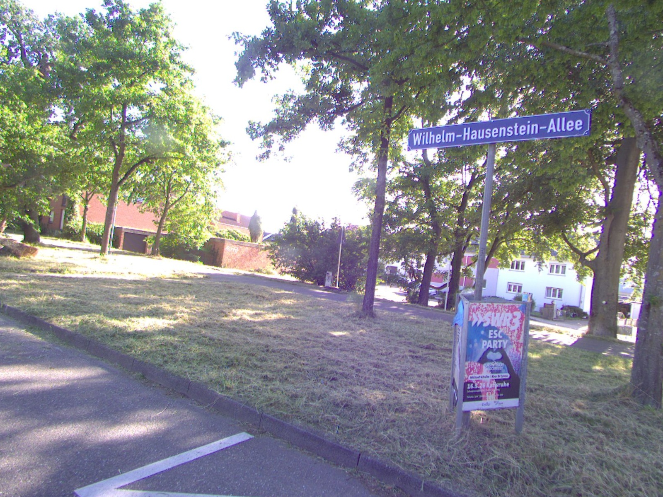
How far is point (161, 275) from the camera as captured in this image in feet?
52.0

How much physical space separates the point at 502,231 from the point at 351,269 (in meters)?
9.49

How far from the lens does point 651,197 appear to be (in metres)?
17.3

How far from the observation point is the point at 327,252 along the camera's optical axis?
81.8 feet

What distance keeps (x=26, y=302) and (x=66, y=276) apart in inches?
232

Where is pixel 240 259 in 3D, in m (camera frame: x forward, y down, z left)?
(32.40, 0.81, 7.15)

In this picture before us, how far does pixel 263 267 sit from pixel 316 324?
2710 cm

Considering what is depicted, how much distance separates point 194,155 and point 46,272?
7.25m

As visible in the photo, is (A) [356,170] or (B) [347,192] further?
(B) [347,192]

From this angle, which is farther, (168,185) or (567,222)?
(168,185)

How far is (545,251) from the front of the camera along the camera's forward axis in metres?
21.1

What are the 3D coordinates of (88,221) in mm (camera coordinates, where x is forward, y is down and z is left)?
(41879, -2589, 24594)

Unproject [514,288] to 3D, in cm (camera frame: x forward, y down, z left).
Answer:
(4935, 468, -2220)

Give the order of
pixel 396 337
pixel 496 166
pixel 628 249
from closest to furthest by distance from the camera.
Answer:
pixel 496 166 → pixel 396 337 → pixel 628 249

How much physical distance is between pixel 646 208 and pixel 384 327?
15.7 metres

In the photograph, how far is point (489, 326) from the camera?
3390 mm

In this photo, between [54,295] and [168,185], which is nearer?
[54,295]

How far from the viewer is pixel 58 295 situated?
26.3ft

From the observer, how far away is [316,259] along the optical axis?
23.7 metres

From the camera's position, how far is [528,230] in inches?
782

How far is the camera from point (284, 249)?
22.1 metres

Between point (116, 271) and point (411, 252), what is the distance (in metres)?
13.8

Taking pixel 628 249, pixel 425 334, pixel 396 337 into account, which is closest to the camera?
pixel 396 337
